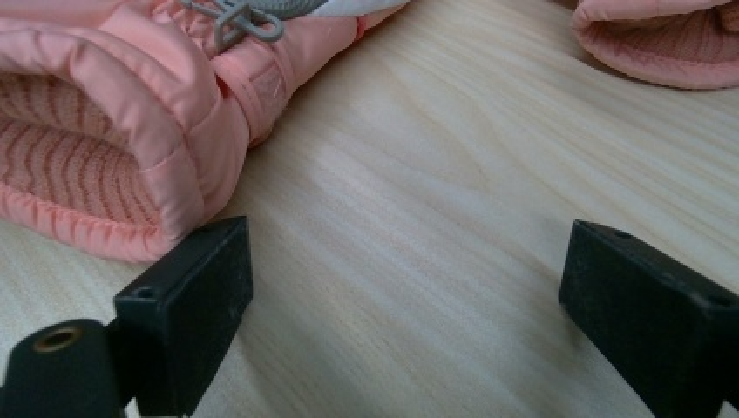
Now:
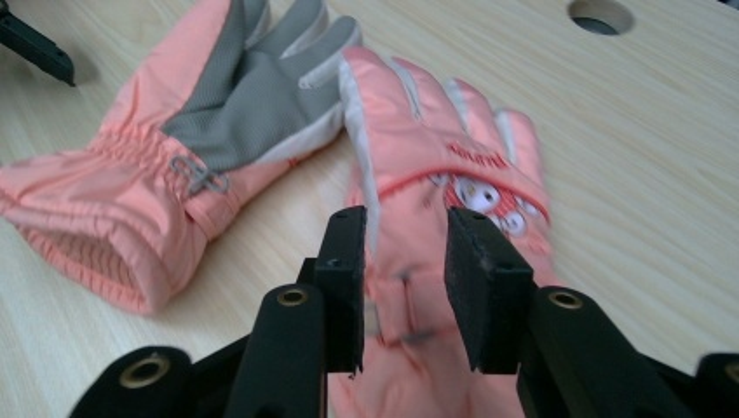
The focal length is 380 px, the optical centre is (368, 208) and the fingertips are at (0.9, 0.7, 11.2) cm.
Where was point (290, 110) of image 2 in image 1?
out of view
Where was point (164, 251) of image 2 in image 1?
[190, 116]
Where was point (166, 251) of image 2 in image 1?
[193, 117]
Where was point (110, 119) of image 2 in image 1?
out of view
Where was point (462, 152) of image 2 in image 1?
out of view
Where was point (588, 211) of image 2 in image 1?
out of view
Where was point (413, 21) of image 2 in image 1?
out of view
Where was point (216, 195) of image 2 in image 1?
[263, 52]
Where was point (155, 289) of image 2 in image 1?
[179, 187]
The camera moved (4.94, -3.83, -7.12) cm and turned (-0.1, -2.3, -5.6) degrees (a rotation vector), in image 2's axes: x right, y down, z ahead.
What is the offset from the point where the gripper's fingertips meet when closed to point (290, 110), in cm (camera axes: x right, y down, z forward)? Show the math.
Same point in image 1: out of view, so can't triangulate
Depth by eye ≈ 20.1 cm
Right of the camera = (x − centre x) × depth ÷ focal length = (290 − 368) × 20.1 ÷ 380 = -4.1 cm
Down from the camera = (y − centre y) × depth ÷ focal length = (110 − 208) × 20.1 ÷ 380 = -5.2 cm
From the fingertips = (right, down, depth) − fingertips = (-4.1, -5.2, 20.1) − (0.9, 0.7, 11.2) = (-5.0, -5.9, 8.9) cm
If I closed now, would that point be between the fingertips? no
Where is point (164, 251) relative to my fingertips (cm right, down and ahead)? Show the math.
Same point in image 1: (190, 116)
Lens distortion: small
With the camera's turn undone = (190, 116) rotated by (0.1, 2.3, 5.6) degrees = (218, 101)
Disparity in y = 101 − 251 = -150 px
Pixels from centre = 101 − 208 = -107 px
Depth = (focal length × move down − pixels from centre × move ahead) ÷ disparity = (380 × (-3.83) − (-107) × (-7.12)) ÷ (-150) = (-1455.4 − 761.84) ÷ (-150) = -2217.24 ÷ (-150) = 14.8 cm
Right of the camera = (x − centre x) × depth ÷ focal length = (164 − 368) × 14.8 ÷ 380 = -7.9 cm
Down from the camera = (y − centre y) × depth ÷ focal length = (251 − 208) × 14.8 ÷ 380 = 1.7 cm
From the fingertips = (right, down, depth) − fingertips = (-7.9, 1.7, 14.8) − (0.9, 0.7, 11.2) = (-8.8, 1.0, 3.6) cm
If I closed now, would that point be between the fingertips? no
